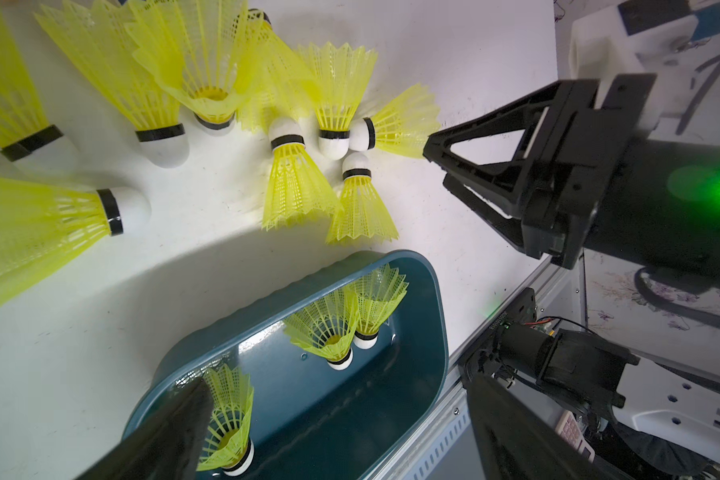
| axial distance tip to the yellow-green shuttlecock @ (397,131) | 20 centimetres |
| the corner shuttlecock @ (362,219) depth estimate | 22 centimetres |
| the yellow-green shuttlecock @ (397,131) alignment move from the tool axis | right by 5 centimetres; up by 6 centimetres |
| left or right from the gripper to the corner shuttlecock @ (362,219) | right |
